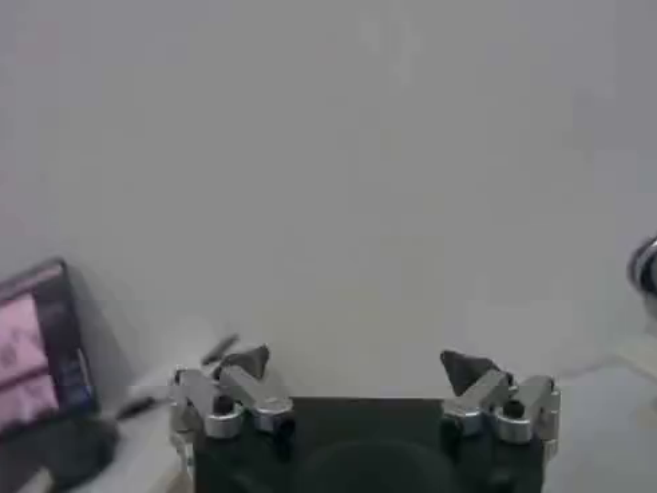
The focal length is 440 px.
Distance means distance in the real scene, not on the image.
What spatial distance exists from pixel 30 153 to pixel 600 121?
83.1 centimetres

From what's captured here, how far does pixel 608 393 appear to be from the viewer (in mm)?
559

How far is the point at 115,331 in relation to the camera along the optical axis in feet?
2.39

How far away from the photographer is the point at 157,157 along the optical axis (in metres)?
0.67

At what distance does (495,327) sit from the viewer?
0.64 meters

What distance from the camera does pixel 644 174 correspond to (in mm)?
559

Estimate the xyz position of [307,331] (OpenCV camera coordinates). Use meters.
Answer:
(-0.033, 0.131, 0.680)

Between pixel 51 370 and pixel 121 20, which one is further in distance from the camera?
pixel 51 370

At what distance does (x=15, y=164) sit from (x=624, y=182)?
0.90 m

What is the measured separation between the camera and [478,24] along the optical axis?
56.0cm

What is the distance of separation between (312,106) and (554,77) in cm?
31.7

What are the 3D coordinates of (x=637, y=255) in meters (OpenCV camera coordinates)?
(0.275, 0.008, 0.386)

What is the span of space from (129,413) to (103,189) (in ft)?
1.11

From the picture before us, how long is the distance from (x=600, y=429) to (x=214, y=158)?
2.016 ft

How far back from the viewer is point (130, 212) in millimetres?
690

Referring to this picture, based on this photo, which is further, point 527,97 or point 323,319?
point 323,319

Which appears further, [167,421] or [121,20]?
[121,20]

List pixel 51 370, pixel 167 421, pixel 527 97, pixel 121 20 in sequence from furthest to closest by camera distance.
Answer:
pixel 51 370 → pixel 121 20 → pixel 527 97 → pixel 167 421

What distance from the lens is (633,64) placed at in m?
0.53

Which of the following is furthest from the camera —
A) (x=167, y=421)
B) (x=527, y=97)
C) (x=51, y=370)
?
(x=51, y=370)

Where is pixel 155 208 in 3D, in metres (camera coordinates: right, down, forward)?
(-0.266, -0.059, 0.682)

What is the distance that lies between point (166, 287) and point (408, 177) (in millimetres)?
412

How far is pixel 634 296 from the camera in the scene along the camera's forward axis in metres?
0.59
